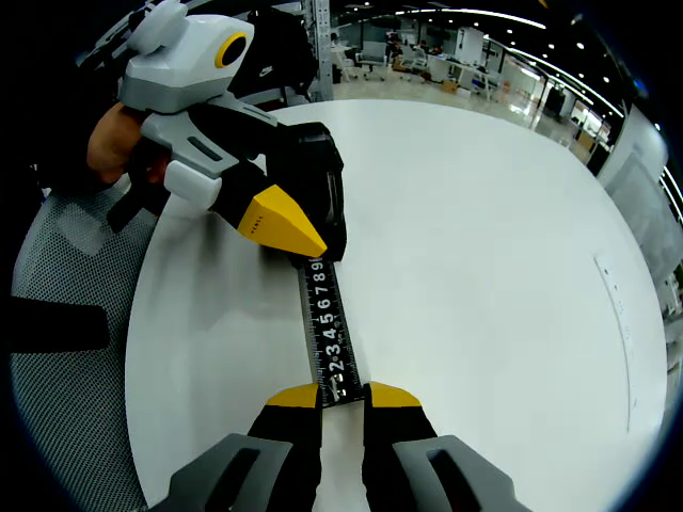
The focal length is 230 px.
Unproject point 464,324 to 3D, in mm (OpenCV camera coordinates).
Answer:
(87, 39, 144)

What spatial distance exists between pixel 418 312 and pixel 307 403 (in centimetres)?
10.1

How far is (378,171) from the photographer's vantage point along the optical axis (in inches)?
9.06

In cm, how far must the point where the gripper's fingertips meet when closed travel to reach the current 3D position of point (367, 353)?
1.8

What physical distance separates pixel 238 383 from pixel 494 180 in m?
0.352

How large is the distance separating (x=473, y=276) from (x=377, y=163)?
16.3 centimetres

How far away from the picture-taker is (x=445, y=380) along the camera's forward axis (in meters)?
0.126

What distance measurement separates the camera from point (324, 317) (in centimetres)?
12.5

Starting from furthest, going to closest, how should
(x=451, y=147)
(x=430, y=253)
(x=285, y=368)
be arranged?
1. (x=451, y=147)
2. (x=430, y=253)
3. (x=285, y=368)

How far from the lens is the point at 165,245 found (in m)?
0.190

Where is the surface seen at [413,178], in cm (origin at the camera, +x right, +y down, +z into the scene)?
(7.5, -10.1, 22.4)

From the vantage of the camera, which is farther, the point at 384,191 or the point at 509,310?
the point at 384,191

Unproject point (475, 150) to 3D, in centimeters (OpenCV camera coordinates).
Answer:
(20.6, -18.9, 27.5)

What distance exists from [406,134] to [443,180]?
4.67 inches

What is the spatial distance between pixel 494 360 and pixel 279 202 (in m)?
0.177

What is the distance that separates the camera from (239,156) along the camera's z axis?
106 millimetres

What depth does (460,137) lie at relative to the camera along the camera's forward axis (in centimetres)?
29.9

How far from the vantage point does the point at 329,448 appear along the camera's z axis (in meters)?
0.106

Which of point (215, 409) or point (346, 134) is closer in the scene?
point (215, 409)

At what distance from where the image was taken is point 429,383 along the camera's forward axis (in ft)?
0.412

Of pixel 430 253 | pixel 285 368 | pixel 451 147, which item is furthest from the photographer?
pixel 451 147

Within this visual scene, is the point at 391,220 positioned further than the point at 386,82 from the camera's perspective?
No

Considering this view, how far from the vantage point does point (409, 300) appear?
155 mm

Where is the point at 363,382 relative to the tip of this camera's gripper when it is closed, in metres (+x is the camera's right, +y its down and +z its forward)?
(0.008, 0.007, 0.002)

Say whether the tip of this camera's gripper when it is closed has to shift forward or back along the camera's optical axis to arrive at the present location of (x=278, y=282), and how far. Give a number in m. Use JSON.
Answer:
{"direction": "forward", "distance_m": 0.040}

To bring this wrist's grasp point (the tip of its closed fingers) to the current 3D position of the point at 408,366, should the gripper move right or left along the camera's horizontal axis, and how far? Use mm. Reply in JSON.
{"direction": "right", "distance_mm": 37}

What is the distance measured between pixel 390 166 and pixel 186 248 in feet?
0.778
